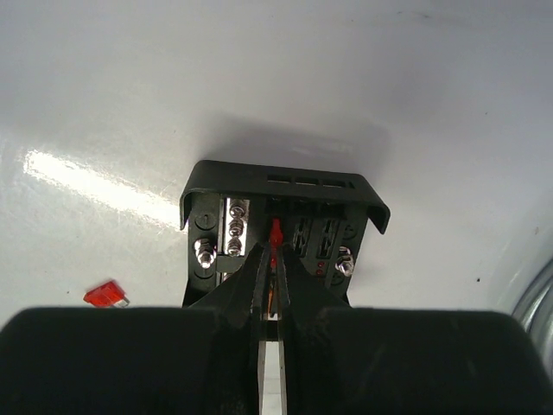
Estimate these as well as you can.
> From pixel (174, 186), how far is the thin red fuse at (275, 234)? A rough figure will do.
Just about 6 cm.
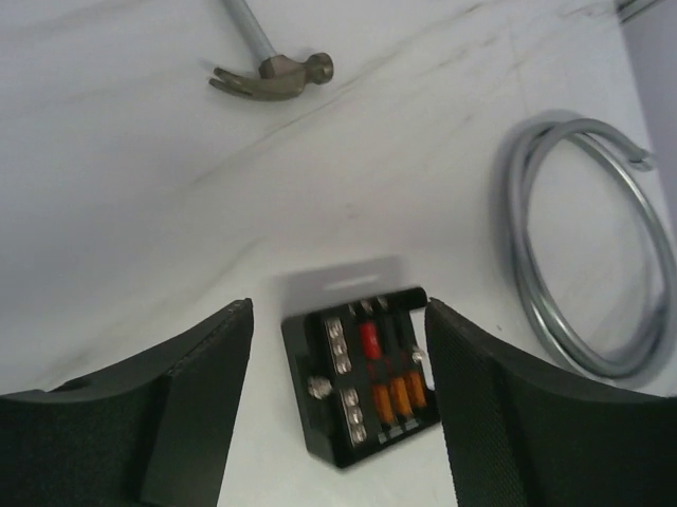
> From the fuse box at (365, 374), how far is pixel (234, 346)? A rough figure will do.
Just about 13 cm.
